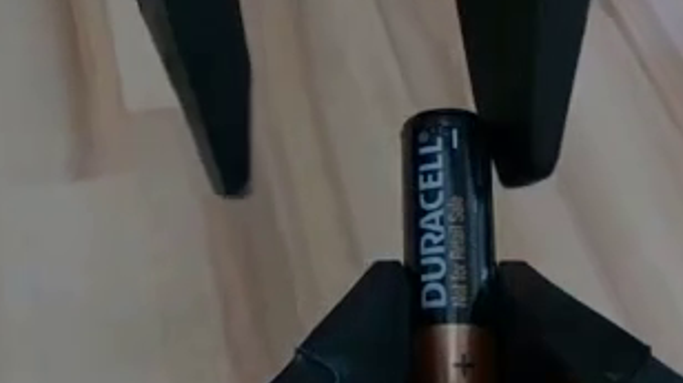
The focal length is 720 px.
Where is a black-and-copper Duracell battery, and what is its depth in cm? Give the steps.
Pixel: (449, 249)
Opposite edges: (413, 281), (493, 280)
Span in the image = sqrt((493 - 413)^2 + (281 - 280)^2) = 80 px
True span: about 1.1 cm
Depth = focal length * true span / span in the image = 720 * 1.1 / 80 = 9.9 cm
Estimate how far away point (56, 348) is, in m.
0.23
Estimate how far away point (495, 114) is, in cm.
11.2
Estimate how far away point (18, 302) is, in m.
0.24
